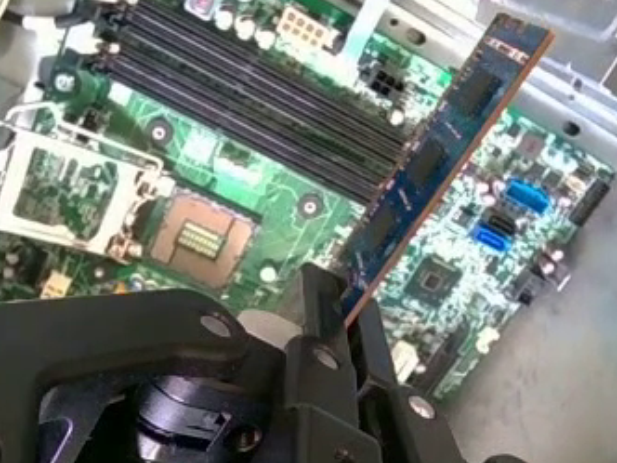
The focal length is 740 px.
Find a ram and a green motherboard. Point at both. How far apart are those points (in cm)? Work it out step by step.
Ram: pixel (441, 155), depth ≈ 14.2 cm
Green motherboard: pixel (248, 173), depth ≈ 33.2 cm
Offset across the image ≈ 6.4 cm
Depth offset = 33.2 - 14.2 = 19.0 cm
Distance = √(offset across the image² + depth offset²) = √(6.4² + 19.0²) = 20.0 cm
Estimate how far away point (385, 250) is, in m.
0.147
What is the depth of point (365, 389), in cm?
13.1
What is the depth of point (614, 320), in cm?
30.5
